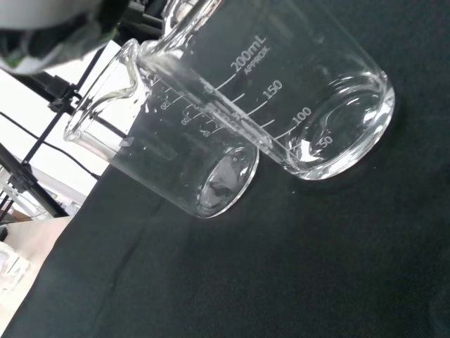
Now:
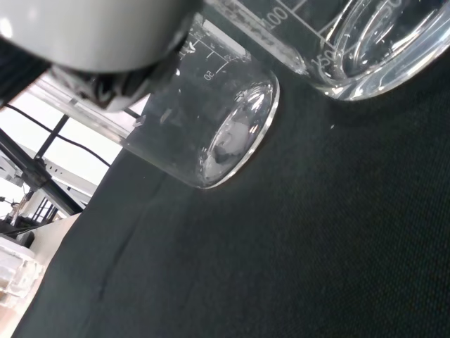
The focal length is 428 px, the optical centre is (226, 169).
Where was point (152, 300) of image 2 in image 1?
[164, 295]
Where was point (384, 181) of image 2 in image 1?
[319, 234]
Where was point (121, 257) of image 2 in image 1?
[129, 261]
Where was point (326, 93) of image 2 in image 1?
[291, 172]
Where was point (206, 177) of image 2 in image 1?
[202, 209]
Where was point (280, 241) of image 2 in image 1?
[259, 262]
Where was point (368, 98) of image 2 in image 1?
[315, 180]
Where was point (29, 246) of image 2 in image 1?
[4, 241]
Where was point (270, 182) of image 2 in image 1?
[253, 222]
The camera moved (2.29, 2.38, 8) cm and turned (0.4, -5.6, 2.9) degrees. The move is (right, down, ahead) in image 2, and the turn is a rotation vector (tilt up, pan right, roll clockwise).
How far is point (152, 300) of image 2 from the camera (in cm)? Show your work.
In image 1: (164, 295)
Lens distortion: small
Corrected for the turn = (164, 295) rotated by (-0.4, 5.6, -2.9) degrees = (213, 299)
Shift in x = 213 − 152 = 61 px
Pixels from centre = 213 − 226 = -13 px
Depth = (focal length × move right − pixels from centre × move ahead) ÷ shift = (428 × 2.29 − (-13) × 8) ÷ 61 = (980.12 − (-104)) ÷ 61 = 1084.12 ÷ 61 = 17.8 cm
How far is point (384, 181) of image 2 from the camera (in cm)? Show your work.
In image 1: (319, 234)
Lens distortion: small
Corrected for the turn = (319, 234) rotated by (-0.4, 5.6, -2.9) degrees = (367, 233)
Shift in y = 233 − 181 = 52 px
Pixels from centre = 233 − 169 = 64 px
Depth = (focal length × move down − pixels from centre × move ahead) ÷ shift = (428 × 2.38 − 64 × 8) ÷ 52 = (1018.64 − 512) ÷ 52 = 506.64 ÷ 52 = 9.7 cm
